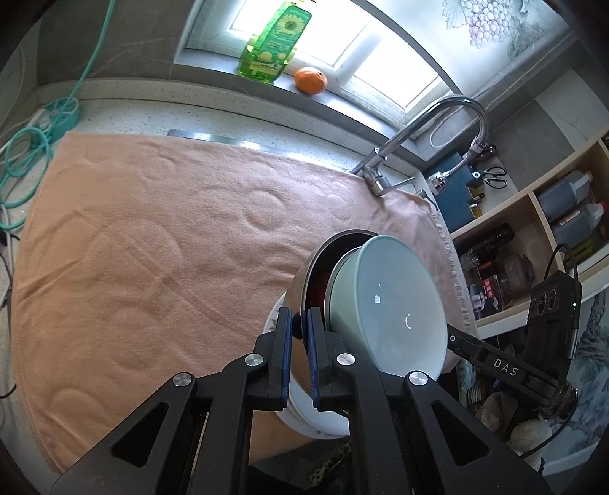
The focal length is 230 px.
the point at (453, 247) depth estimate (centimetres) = 61.6
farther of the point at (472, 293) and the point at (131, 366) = point at (472, 293)
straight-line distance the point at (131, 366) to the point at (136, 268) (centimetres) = 10.0
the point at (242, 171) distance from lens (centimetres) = 32.6
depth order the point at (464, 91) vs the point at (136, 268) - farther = point at (464, 91)
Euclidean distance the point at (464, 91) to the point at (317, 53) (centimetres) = 48.4
